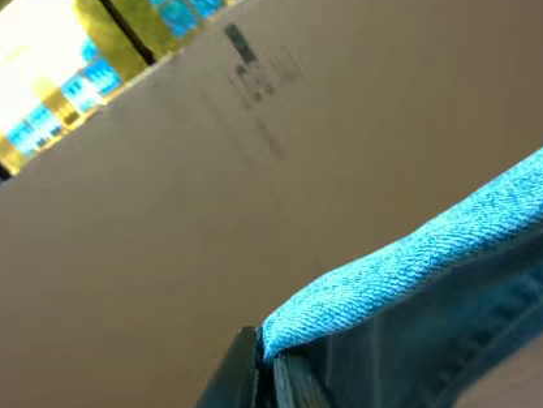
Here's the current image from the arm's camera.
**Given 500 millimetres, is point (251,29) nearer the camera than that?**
no

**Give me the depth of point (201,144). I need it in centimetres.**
Approximately 71.9 centimetres.

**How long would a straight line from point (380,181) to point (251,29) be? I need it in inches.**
approx 13.3 inches

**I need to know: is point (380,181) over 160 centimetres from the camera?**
no

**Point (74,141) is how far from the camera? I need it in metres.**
Estimated at 0.710 metres.

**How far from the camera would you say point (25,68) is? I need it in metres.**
About 2.410 metres.

